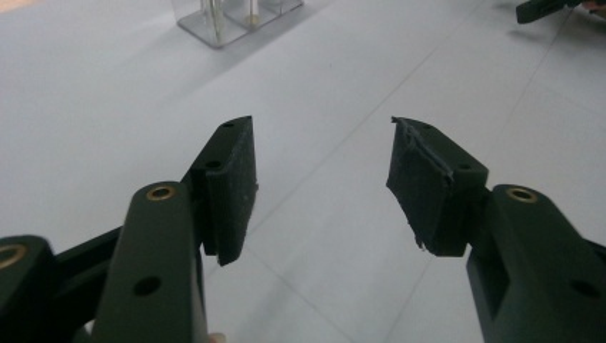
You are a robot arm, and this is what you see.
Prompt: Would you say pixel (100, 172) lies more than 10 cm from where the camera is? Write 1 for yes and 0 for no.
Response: 1

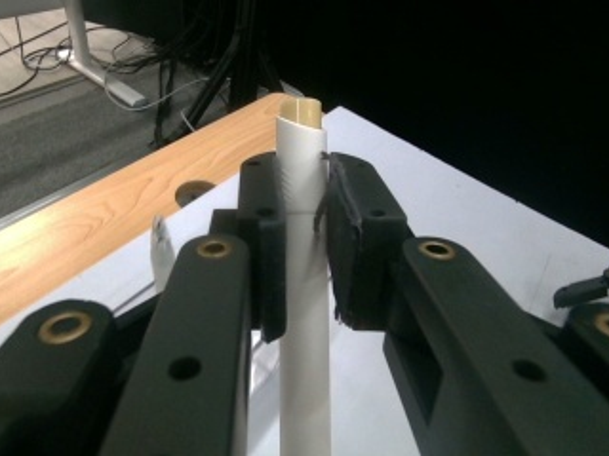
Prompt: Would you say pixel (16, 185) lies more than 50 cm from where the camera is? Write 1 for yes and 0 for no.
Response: 1

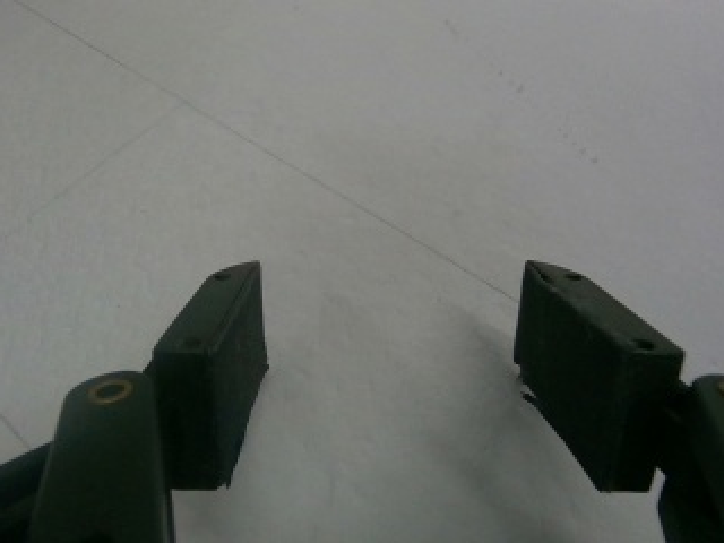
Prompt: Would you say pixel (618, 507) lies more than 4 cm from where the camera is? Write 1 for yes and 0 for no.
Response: 1

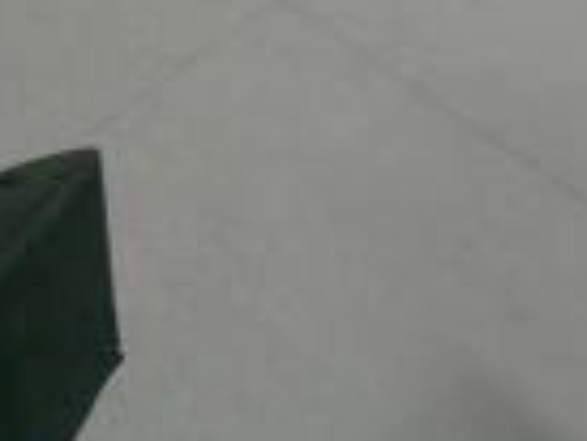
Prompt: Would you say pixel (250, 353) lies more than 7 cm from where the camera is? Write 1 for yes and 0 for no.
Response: 1

